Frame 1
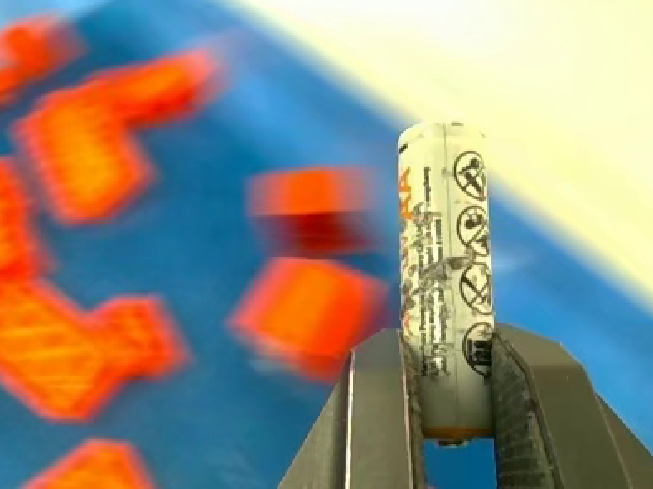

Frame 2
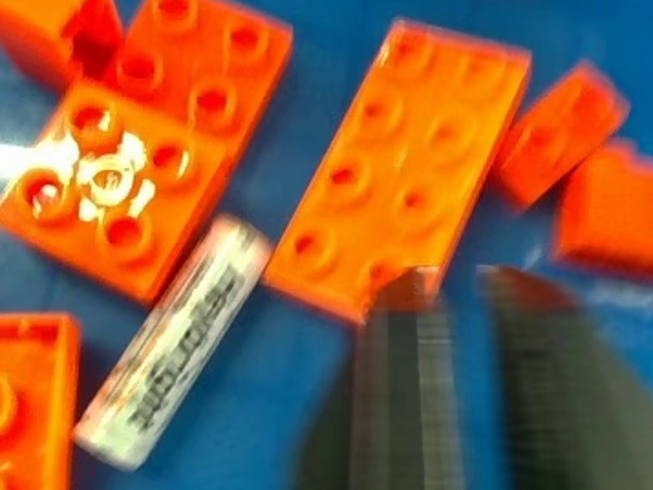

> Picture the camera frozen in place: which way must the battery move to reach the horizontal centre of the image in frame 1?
left
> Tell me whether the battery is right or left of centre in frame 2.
left
